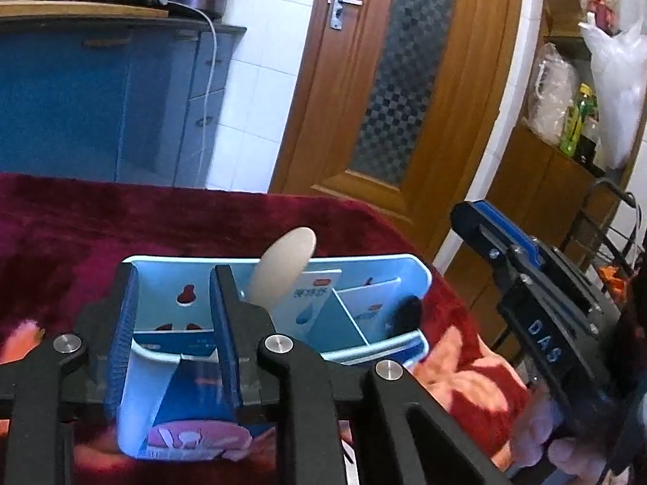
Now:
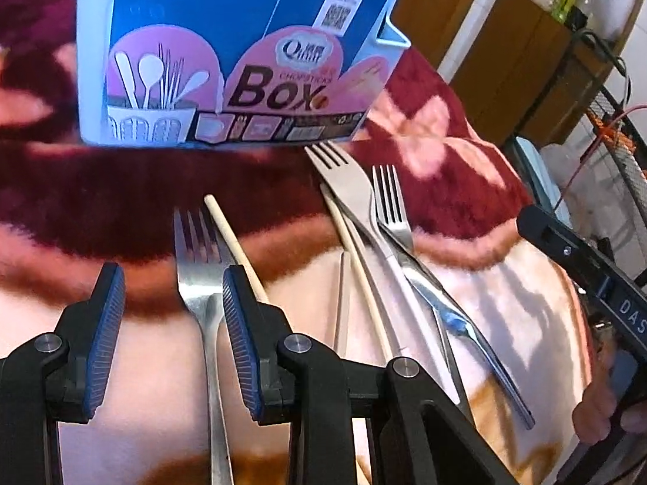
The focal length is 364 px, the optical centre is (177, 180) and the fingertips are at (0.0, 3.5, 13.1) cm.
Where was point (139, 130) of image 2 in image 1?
[173, 455]
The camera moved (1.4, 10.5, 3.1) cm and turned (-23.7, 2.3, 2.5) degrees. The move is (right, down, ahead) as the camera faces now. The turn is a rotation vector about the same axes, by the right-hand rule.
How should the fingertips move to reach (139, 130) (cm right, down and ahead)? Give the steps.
In image 1: (173, 455)
Lens distortion: too large to triangulate
Depth: about 18.3 cm
Right of the camera = (x - centre x) * depth / focal length = (139 - 177) * 18.3 / 364 = -1.9 cm
Down from the camera = (y - centre y) * depth / focal length = (130 - 180) * 18.3 / 364 = -2.5 cm
From the fingertips = (right, down, depth) - fingertips = (-1.9, -2.5, 18.3) - (0.0, 3.5, 13.1) = (-1.9, -6.0, 5.2) cm
Would closing now pinch that exact spot? no
